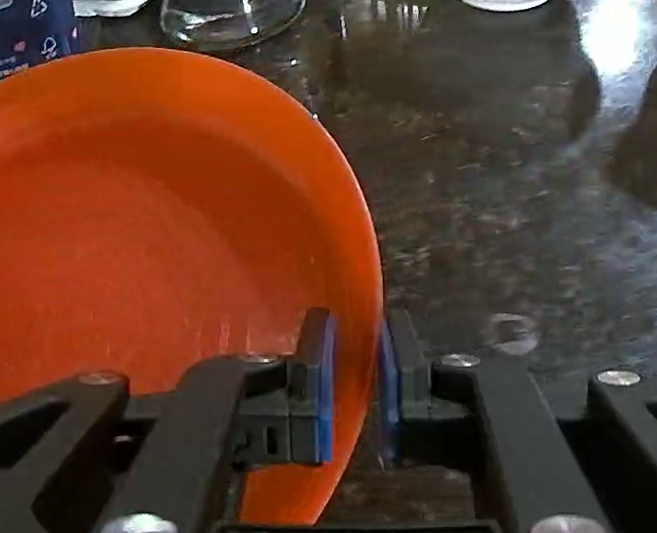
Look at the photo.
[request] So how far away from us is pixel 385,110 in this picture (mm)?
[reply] It's 338mm away.
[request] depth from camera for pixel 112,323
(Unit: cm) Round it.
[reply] Roughly 18cm.
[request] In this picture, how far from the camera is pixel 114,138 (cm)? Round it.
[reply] That's 21cm.
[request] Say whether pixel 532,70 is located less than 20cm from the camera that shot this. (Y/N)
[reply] N
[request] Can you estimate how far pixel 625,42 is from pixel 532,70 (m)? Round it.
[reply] My estimate is 0.06m.
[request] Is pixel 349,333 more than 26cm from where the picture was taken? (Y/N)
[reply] N
